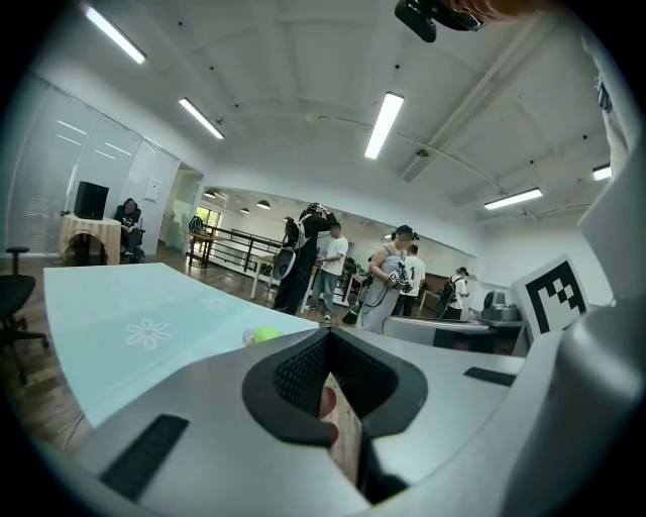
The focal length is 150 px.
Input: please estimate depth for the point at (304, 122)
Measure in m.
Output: 2.573 m.
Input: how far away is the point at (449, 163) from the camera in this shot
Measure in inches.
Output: 89.9 in.
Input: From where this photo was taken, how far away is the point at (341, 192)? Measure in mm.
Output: 3258 mm.
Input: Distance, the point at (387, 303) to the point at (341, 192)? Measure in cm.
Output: 264.2 cm.
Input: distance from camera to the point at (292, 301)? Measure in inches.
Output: 81.2 in.
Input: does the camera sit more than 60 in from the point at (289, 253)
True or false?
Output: True.
